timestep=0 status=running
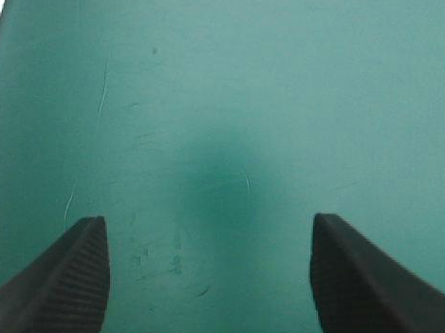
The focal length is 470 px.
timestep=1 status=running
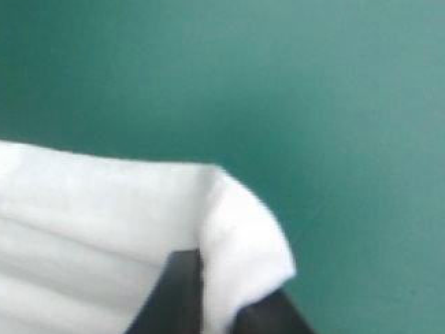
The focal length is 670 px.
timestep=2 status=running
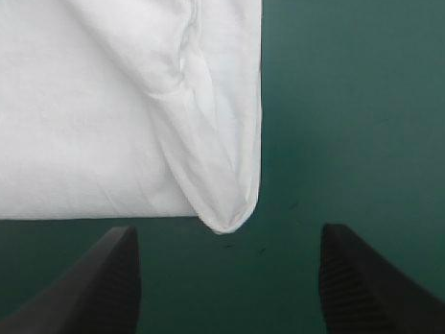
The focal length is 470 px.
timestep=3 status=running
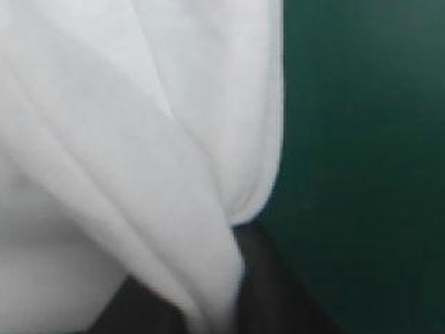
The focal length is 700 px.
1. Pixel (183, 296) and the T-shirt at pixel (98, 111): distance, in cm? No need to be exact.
3 centimeters
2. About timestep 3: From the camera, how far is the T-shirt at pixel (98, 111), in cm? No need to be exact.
10 centimeters
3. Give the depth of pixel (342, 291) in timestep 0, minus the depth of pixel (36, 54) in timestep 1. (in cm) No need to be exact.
-13 centimeters
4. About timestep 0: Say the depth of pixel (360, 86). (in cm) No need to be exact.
30 centimeters
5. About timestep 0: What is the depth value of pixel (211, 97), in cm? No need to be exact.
30 centimeters
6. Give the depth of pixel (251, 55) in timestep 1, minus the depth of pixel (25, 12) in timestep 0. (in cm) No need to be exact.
-6 centimeters
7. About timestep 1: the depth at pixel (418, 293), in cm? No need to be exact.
24 centimeters
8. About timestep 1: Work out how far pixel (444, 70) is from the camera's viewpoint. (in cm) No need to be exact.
23 centimeters
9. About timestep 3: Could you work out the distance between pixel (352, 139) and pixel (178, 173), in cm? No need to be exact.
3 centimeters
